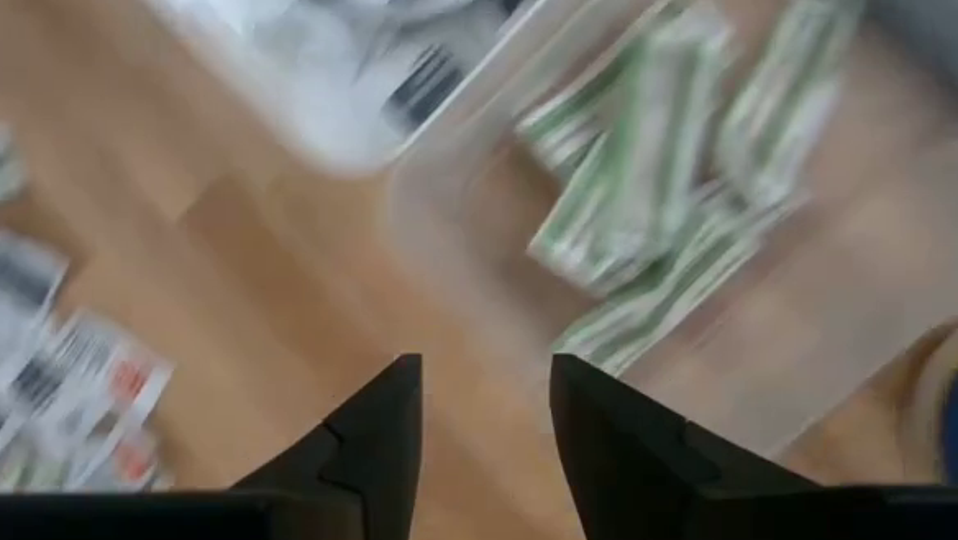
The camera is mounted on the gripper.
remaining stroke from fingertips to the green-and-white strip packet at (x=778, y=115) - 0.118 m
the green-and-white strip packet at (x=778, y=115) offset from gripper (L/R) - right: 0.118 m
Up or down in image to aim the fingers at the green-and-white strip packet at (x=778, y=115) - up
